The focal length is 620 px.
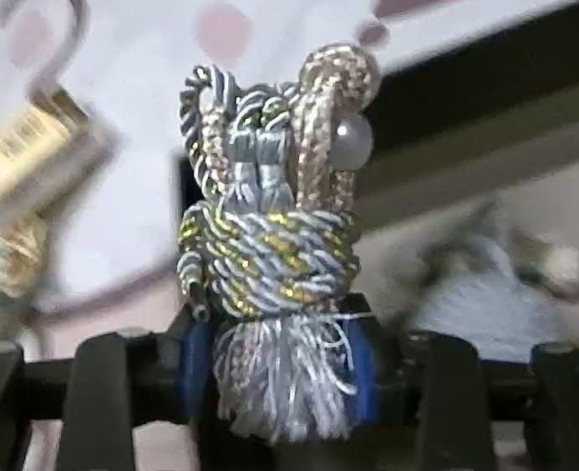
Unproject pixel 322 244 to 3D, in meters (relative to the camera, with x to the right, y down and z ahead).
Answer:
(0.007, 0.002, 0.130)

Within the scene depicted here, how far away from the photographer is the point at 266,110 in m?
0.14

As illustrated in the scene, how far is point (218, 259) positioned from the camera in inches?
5.14

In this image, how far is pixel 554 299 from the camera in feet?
0.63

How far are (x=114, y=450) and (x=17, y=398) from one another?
0.03m

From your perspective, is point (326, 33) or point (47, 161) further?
point (47, 161)

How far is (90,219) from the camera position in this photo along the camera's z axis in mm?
303

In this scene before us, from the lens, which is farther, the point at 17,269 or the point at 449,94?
the point at 17,269

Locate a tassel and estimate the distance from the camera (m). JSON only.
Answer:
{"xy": [273, 227], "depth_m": 0.130}

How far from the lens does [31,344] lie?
0.30 meters

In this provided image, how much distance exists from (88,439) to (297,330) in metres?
0.06

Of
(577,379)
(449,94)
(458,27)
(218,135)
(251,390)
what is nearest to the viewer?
(577,379)

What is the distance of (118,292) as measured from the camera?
28.1 centimetres

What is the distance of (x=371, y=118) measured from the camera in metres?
0.19

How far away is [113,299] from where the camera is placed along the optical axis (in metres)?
0.28

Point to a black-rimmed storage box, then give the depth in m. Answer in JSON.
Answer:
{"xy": [561, 27], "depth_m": 0.158}

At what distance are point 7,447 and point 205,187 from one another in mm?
80

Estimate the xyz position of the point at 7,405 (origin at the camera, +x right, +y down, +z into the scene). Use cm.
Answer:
(-3.8, 2.4, 7.7)

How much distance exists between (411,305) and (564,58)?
0.10 meters
